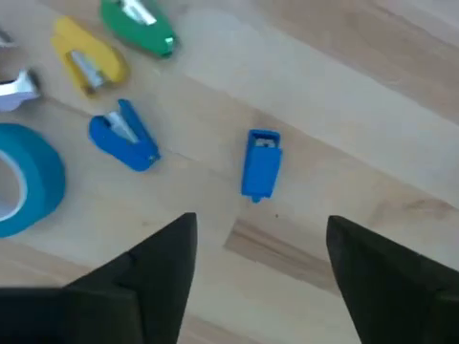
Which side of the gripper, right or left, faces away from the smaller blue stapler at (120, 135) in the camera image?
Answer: Right
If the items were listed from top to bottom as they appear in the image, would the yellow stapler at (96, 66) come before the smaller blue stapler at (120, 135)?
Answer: Yes
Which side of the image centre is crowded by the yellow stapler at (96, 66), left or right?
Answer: Left
